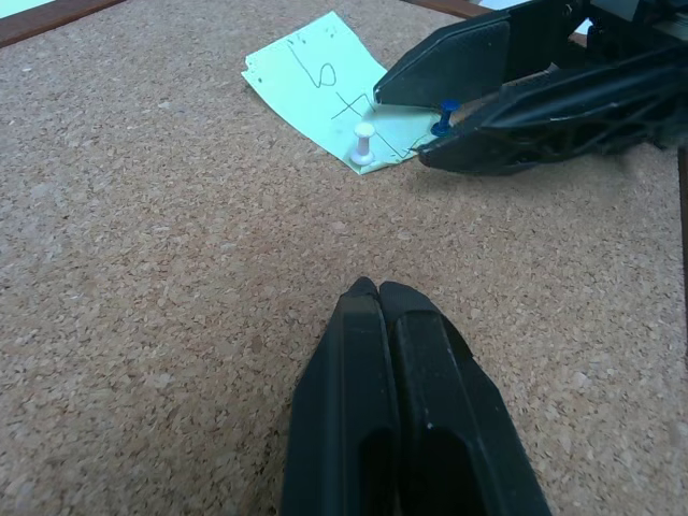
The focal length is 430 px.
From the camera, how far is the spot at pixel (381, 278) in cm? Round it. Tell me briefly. 11 centimetres from the camera.
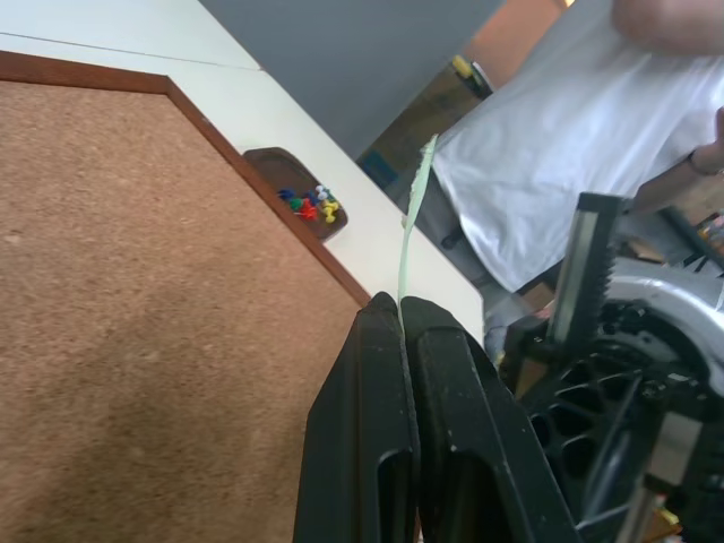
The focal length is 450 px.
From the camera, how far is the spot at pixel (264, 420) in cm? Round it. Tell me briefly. 18 centimetres from the camera.
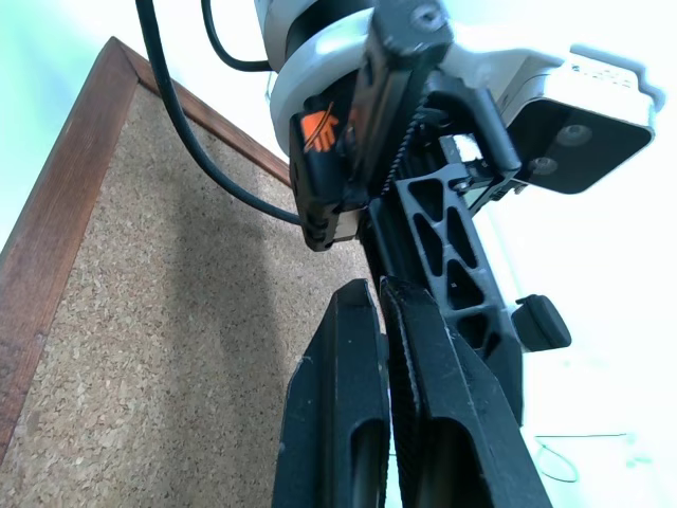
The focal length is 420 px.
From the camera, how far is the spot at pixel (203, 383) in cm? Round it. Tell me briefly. 15 centimetres from the camera.
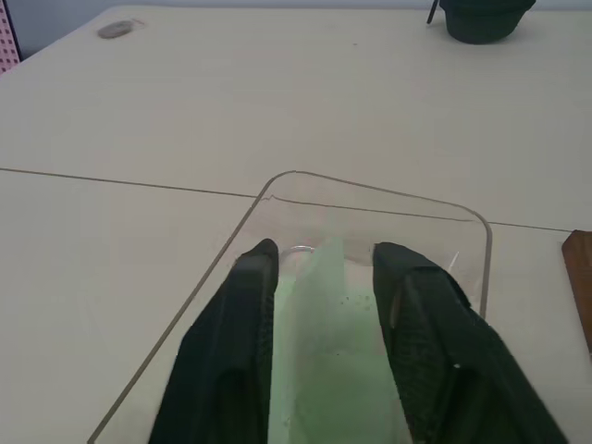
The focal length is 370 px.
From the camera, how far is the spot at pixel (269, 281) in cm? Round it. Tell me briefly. 8 centimetres from the camera.
